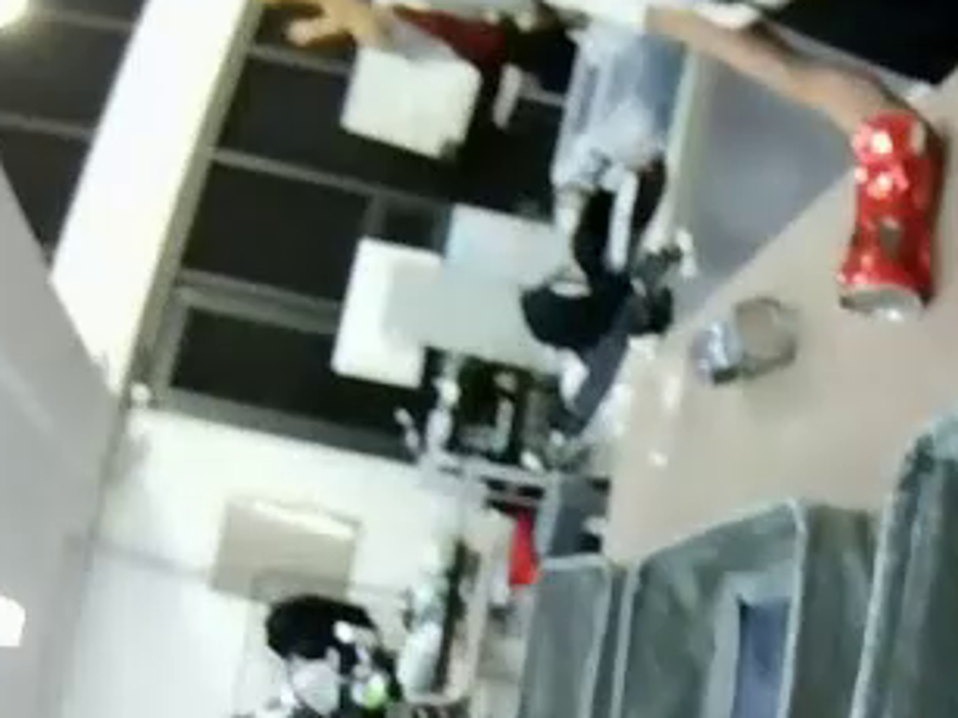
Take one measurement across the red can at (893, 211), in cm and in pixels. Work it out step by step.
True span ~ 5.0 cm
Opposite edges: (857, 209), (938, 215)
Span in pixels = sqrt((938 - 857)**2 + (215 - 209)**2) = 81 px
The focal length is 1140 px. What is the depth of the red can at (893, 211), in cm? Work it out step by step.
Depth = focal length * true span / span in pixels = 1140 * 5.0 / 81 = 70.4 cm
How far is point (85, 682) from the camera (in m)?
4.993
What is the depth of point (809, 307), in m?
0.846
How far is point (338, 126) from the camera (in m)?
5.048
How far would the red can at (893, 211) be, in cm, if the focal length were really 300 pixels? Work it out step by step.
Depth = focal length * true span / span in pixels = 300 * 5.0 / 81 = 18.5 cm
